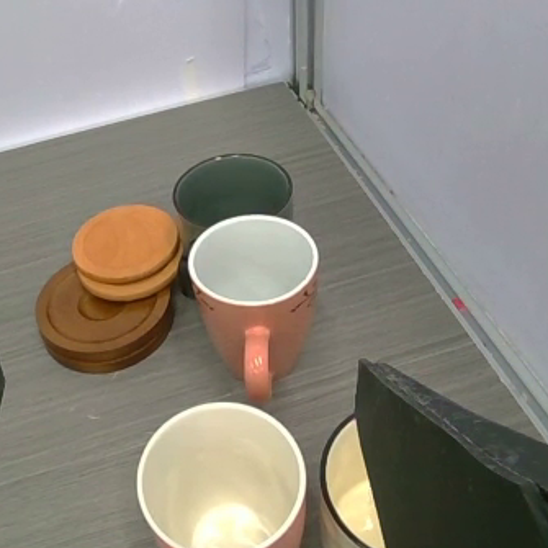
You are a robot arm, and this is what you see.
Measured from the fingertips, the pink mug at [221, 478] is 9.0 inches away.
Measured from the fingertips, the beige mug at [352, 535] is 8.0 inches away.
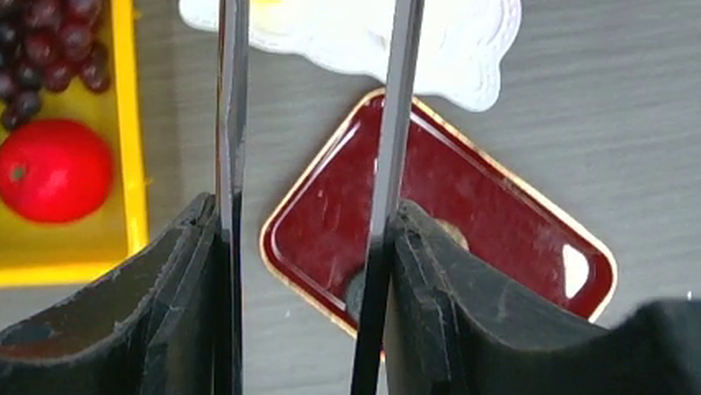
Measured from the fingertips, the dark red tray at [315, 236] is 13.8 inches away.
